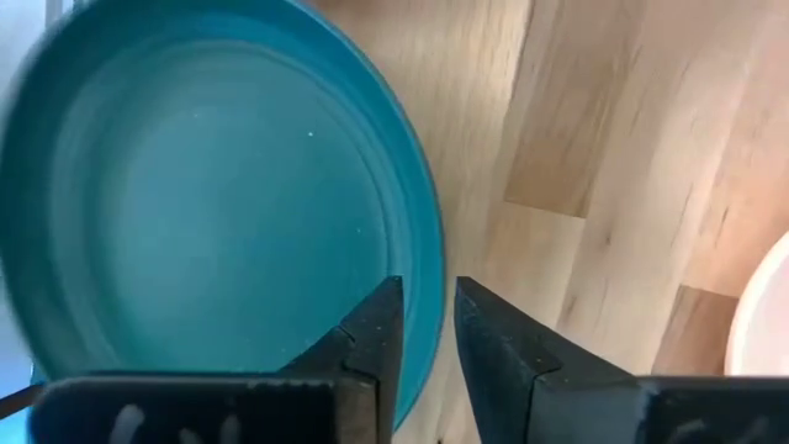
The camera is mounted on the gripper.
Prompt: Identify whether the dark teal plate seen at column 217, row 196 is left or right of the gripper in the image.
Response: Left, that's it.

Prompt: Question for the scene: gripper goes 1 inch ahead in its facing direction — is the dark teal plate still beyond it? Return a boolean.
Response: true

